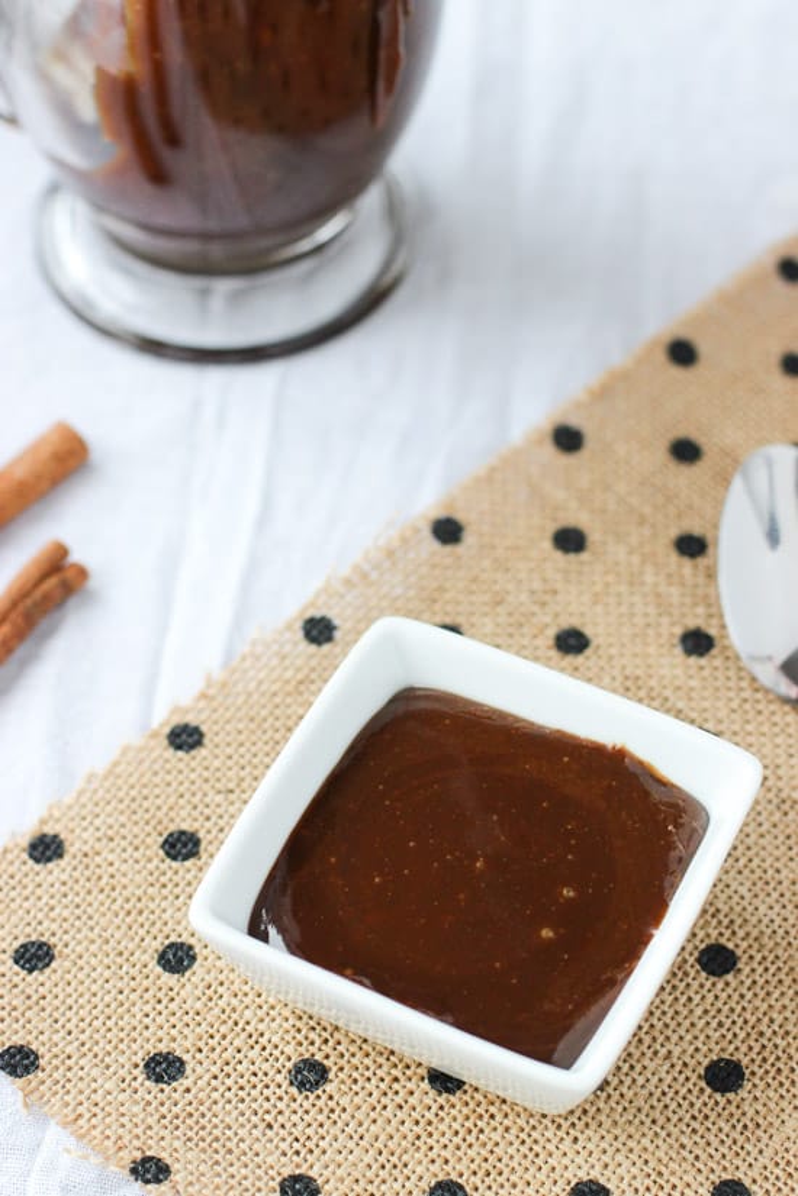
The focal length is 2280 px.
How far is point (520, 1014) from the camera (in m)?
0.381
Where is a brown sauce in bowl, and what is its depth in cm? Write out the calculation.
Position in the image: (480, 871)
Edges: (280, 858), (676, 885)
Size in pixels = √((676 - 280)² + (885 - 858)²) = 397 px
Physical size ≈ 6.8 cm
Distance from the camera = focal length · physical size / size in pixels = 2280 · 6.8 / 397 = 39.1 cm
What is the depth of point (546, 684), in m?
0.405
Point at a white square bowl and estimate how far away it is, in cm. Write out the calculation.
Position in the image: (517, 696)
Edges: (195, 900), (756, 787)
Size in pixels = √((756 - 195)² + (900 - 787)²) = 572 px
Physical size ≈ 9.9 cm
Distance from the camera = focal length · physical size / size in pixels = 2280 · 9.9 / 572 = 39.5 cm
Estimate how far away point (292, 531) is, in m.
0.473
